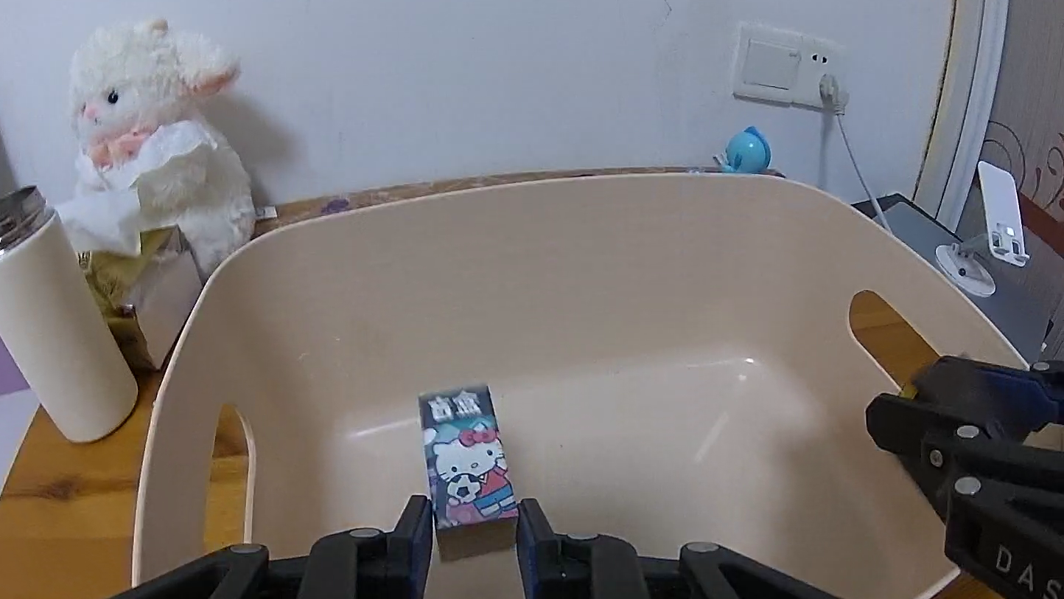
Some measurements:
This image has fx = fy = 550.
To grasp the Hello Kitty blind box, what opening width is needed, in m? 0.023m
Which is nearer in depth, the Hello Kitty blind box or the beige plastic bin? the Hello Kitty blind box
In the actual world, the Hello Kitty blind box seen at (460, 430) is how far from the white plush lamb seen at (161, 167), in m? 0.327m
